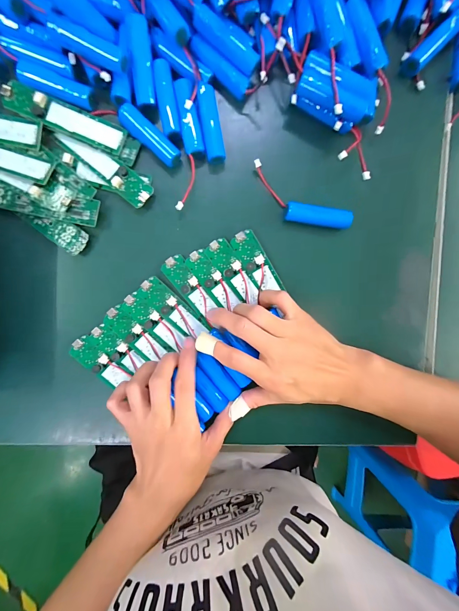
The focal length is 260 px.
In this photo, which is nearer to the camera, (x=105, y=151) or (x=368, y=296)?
(x=105, y=151)

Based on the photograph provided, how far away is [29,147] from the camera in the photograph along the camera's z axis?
0.26 meters

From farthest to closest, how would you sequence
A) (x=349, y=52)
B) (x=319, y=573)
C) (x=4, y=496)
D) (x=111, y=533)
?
(x=4, y=496) → (x=111, y=533) → (x=349, y=52) → (x=319, y=573)

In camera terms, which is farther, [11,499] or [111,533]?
[11,499]

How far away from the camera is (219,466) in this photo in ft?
1.21

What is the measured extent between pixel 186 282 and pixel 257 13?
0.841 ft

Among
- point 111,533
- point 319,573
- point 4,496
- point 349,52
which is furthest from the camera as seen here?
point 4,496

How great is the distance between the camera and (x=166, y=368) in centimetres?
24.9

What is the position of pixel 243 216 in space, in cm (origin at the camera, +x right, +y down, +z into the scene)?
(1.5, -9.8, 28.9)

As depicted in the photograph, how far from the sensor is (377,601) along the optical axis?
0.17m

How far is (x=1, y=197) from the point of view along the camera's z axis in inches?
10.23

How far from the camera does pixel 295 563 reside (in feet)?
0.65

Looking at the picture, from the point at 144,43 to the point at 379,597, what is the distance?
47.2 cm

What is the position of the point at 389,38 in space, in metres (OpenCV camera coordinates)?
(0.166, -0.277, 0.274)

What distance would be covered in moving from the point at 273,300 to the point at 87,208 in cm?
20.7

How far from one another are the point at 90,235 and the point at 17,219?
7.4 centimetres

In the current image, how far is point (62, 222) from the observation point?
26.6 centimetres

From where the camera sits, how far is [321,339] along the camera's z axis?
0.26m

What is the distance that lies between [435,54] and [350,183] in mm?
147

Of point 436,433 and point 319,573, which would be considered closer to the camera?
point 319,573

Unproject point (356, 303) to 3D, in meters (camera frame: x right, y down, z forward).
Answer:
(0.146, -0.002, 0.303)

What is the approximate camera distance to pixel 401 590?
17.9 cm

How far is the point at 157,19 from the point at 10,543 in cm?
175.5
